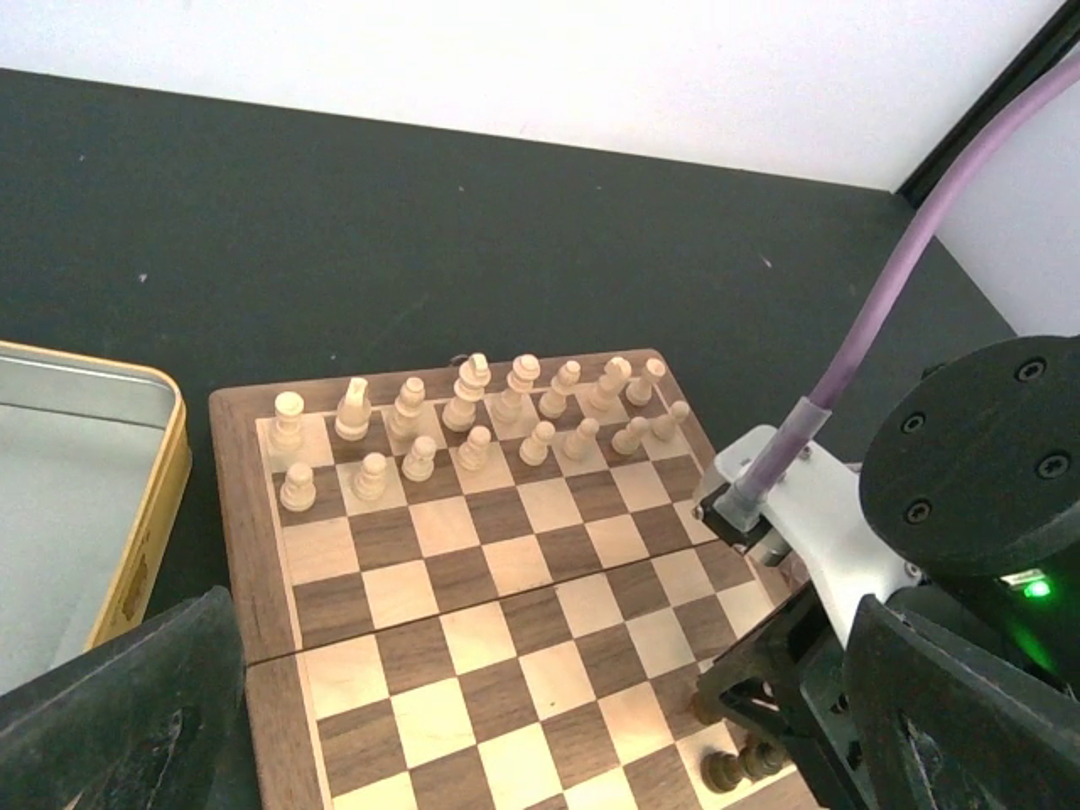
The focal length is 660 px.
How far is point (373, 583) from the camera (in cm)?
30.8
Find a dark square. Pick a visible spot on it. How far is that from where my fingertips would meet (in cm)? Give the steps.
Where the fingertips would meet: at (547, 638), depth ≈ 9.6 cm
Dark square: at (361, 746), depth ≈ 26.8 cm
Forward = object depth - fingertip depth = 26.8 - 9.6 = 17.2 cm
Right of the fingertips ≈ -7.5 cm
Down from the fingertips ≈ 10.4 cm
Distance = sqrt(forward^2 + right^2 + down^2) = sqrt(17.2^2 + (-7.5)^2 + 10.4^2) = 21.5 cm
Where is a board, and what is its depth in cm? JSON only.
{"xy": [490, 637], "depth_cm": 31.1}
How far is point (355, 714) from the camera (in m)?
0.274
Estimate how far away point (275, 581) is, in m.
0.294
